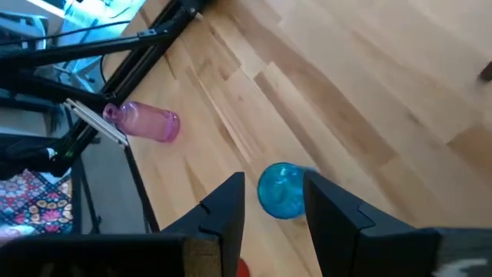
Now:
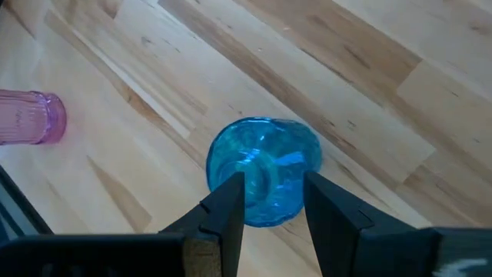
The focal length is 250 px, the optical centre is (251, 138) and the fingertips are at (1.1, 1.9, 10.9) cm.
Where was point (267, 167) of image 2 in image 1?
[288, 187]
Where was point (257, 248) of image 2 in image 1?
[269, 236]
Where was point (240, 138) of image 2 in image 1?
[279, 171]
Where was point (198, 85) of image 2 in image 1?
[264, 134]
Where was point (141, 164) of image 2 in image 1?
[216, 170]
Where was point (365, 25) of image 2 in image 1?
[372, 128]
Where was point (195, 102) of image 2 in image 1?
[260, 143]
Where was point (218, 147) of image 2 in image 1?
[267, 173]
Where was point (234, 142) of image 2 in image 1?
[276, 172]
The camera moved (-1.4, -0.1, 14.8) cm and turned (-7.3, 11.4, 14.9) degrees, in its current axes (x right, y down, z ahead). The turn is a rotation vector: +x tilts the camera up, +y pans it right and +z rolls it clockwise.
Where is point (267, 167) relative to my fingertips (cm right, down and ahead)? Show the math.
In image 1: (288, 187)
Lens distortion: small
With the camera's turn undone = (288, 187) rotated by (7.3, -11.4, -14.9) degrees = (245, 150)
Parallax in x = 245 - 267 = -22 px
Pixels from centre = 245 - 251 = -6 px
Depth = (focal length · move right - pixels from centre · move ahead) / parallax = (250 · (-1.4) - (-6) · 14.8) / (-22) = (-350 - (-88.8)) / (-22) = -261.2 / (-22) = 11.9 cm
Right of the camera = (x - centre x) · depth / focal length = (267 - 251) · 11.9 / 250 = 0.8 cm
Down from the camera = (y - centre y) · depth / focal length = (167 - 138) · 11.9 / 250 = 1.4 cm
From the fingertips = (right, down, depth) - fingertips = (0.8, 1.4, 11.9) - (1.1, 1.9, 10.9) = (-0.3, -0.5, 1.0) cm
Between the fingers? maybe
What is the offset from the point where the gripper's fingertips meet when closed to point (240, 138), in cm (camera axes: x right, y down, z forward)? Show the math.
In image 1: (279, 171)
Lens distortion: small
With the camera's turn undone = (279, 171) rotated by (7.3, -11.4, -14.9) degrees = (233, 137)
Parallax in x = 233 - 240 = -7 px, too small to triangulate
Estimated depth ≈ 13.9 cm
Right of the camera = (x - centre x) · depth / focal length = (240 - 251) · 13.9 / 250 = -0.6 cm
Down from the camera = (y - centre y) · depth / focal length = (138 - 138) · 13.9 / 250 = 0.0 cm
From the fingertips = (right, down, depth) - fingertips = (-0.6, 0.0, 13.9) - (1.1, 1.9, 10.9) = (-1.7, -1.9, 3.0) cm
Between the fingers? no
